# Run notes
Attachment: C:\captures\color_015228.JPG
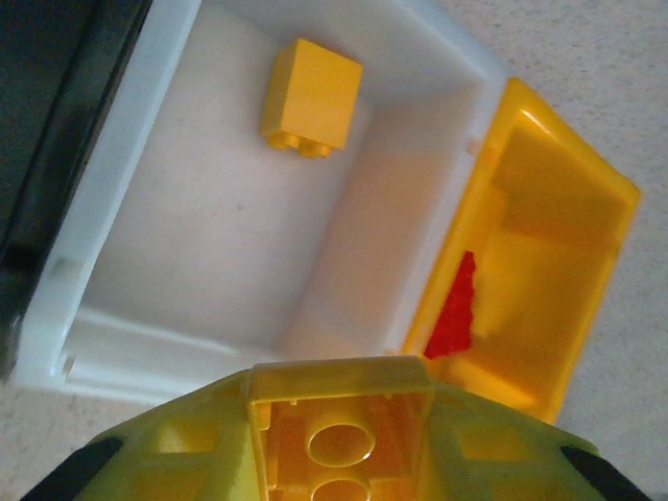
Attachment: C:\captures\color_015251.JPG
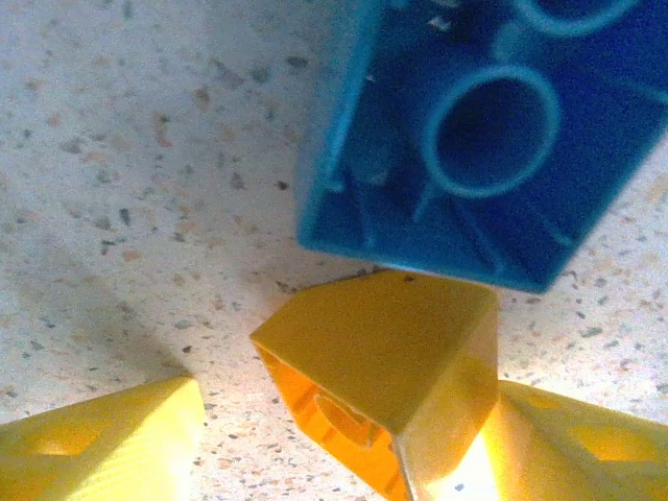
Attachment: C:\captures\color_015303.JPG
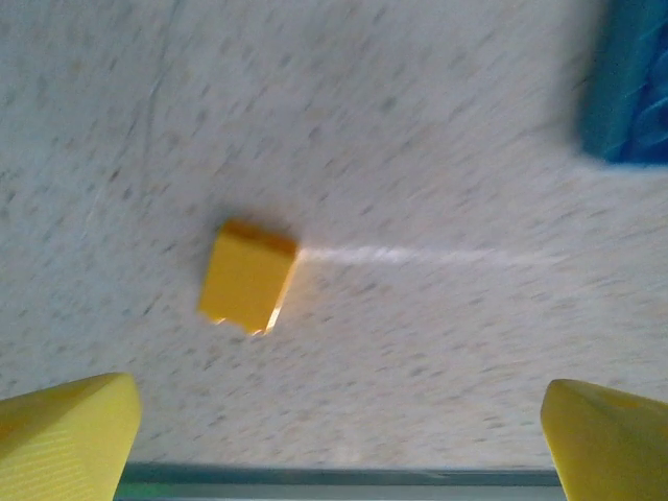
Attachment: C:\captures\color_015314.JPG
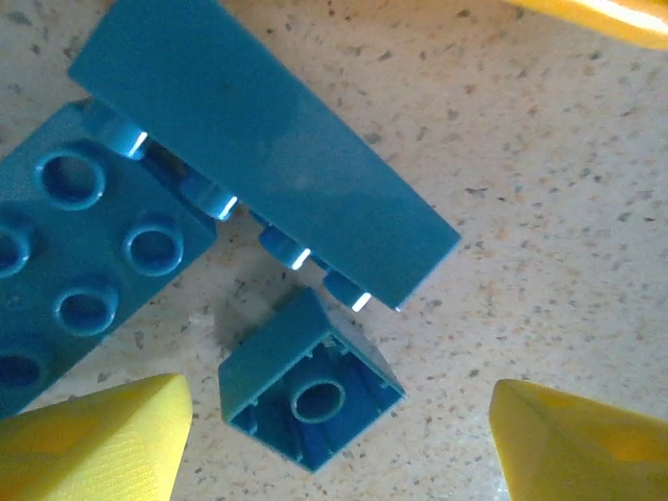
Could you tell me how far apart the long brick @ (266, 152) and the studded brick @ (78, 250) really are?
1.4 in
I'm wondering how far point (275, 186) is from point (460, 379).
4.2 in
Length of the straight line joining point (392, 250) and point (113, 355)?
2.9 in
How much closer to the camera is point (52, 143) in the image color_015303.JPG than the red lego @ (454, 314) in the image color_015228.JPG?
3.7 in
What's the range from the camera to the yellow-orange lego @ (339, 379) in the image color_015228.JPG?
2.8 in
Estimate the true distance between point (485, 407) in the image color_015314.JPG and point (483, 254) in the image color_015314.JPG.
2.6 in
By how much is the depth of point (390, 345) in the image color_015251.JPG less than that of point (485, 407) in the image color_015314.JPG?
3.2 in
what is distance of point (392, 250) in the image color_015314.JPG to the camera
2.9 in
